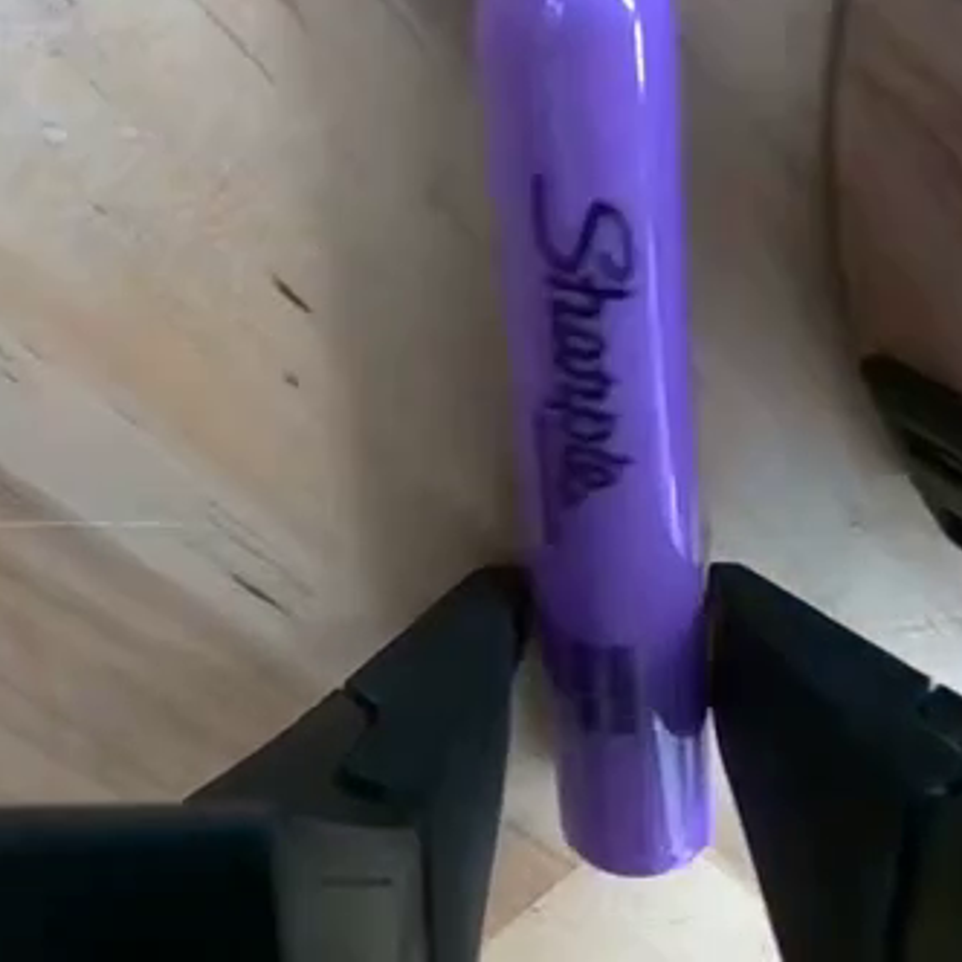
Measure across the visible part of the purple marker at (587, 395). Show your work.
True size ≈ 1.4 cm
Opposite edges: (513, 401), (687, 388)
Size in the image = √((687 - 513)² + (401 - 388)²) = 174 px
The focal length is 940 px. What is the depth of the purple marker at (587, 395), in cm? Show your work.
Distance from the camera = focal length × true size / size in the image = 940 × 1.4 / 174 = 7.6 cm
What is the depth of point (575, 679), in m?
0.09
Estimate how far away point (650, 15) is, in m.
0.07
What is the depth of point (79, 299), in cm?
7.6
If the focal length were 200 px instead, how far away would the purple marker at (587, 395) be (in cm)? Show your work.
Distance from the camera = focal length × true size / size in the image = 200 × 1.4 / 174 = 1.6 cm
